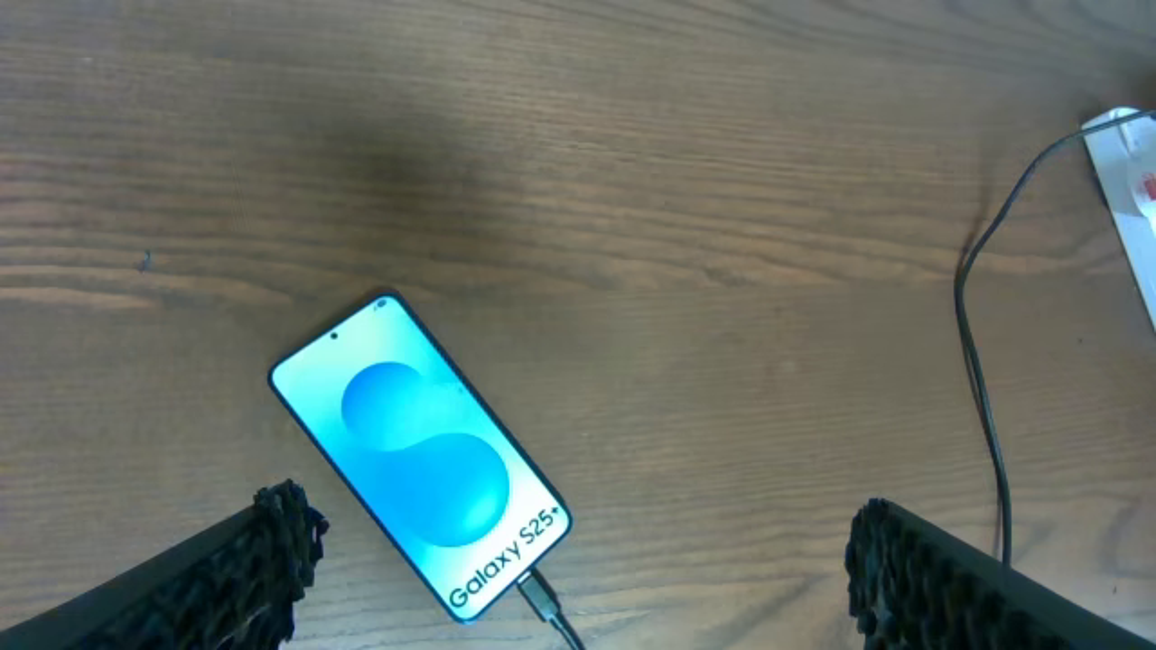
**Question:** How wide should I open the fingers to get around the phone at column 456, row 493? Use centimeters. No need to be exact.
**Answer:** 7

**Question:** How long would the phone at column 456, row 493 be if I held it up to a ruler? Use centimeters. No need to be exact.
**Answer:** 16

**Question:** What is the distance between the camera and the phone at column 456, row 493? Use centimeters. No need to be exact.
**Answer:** 29

